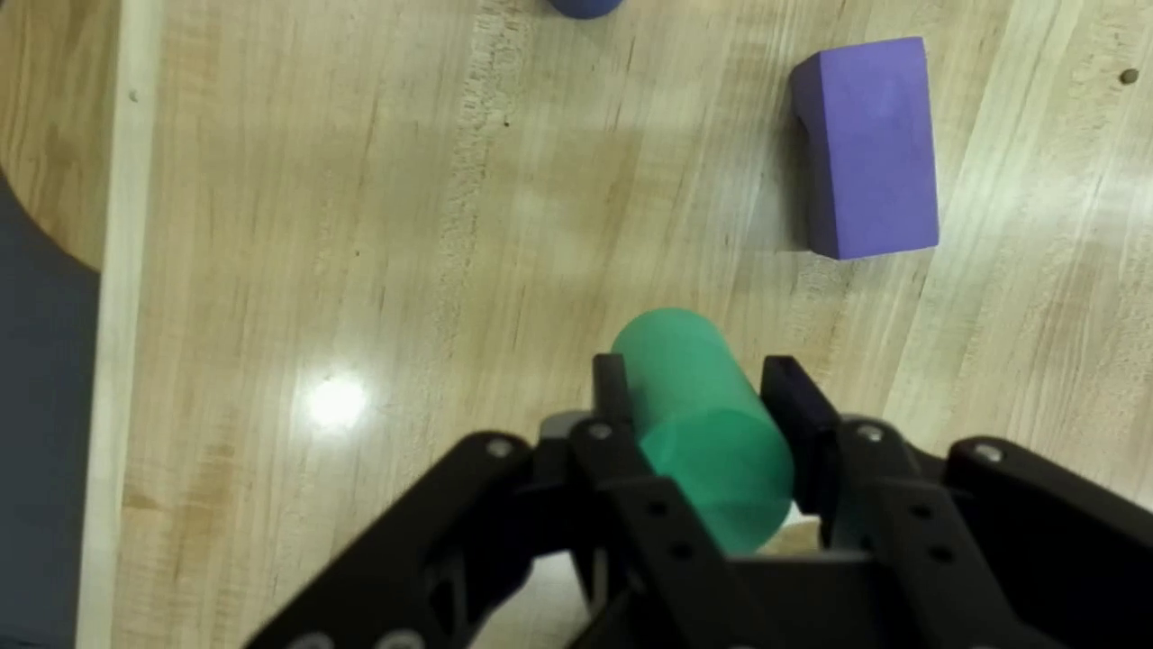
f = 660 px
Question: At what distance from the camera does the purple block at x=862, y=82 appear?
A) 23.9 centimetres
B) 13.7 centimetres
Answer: A

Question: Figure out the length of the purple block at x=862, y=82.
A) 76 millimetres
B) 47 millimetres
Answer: A

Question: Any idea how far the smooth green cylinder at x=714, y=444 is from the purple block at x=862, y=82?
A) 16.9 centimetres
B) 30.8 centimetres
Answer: A

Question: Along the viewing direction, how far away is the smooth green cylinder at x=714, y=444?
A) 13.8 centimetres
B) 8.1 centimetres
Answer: A

